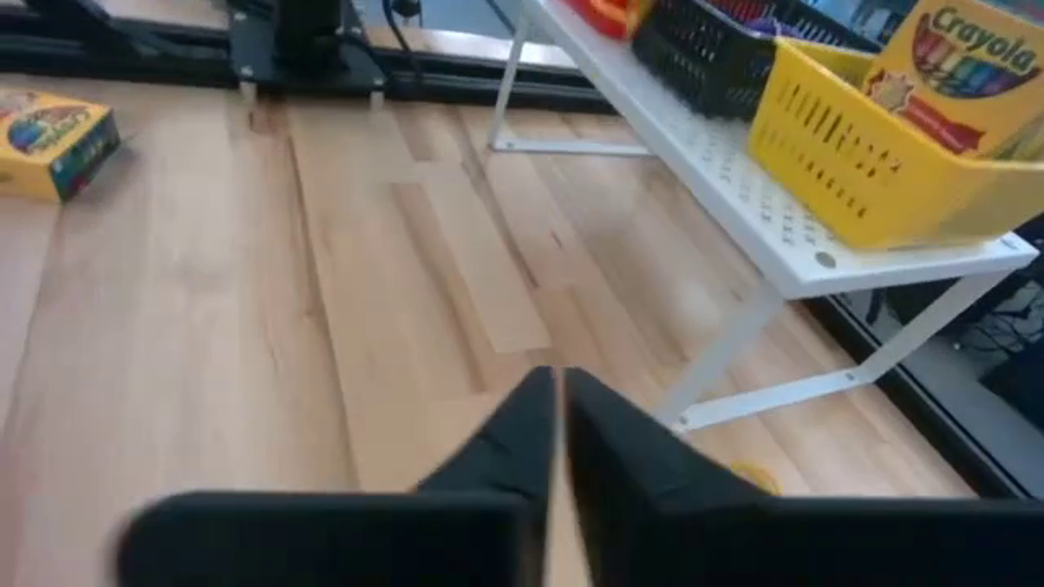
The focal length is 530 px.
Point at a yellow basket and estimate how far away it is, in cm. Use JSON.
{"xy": [901, 194], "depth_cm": 22.1}
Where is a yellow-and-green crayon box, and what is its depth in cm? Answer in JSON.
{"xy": [59, 141], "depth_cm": 31.5}
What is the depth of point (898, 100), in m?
0.25
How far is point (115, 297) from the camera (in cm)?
28.3
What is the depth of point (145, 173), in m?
0.35
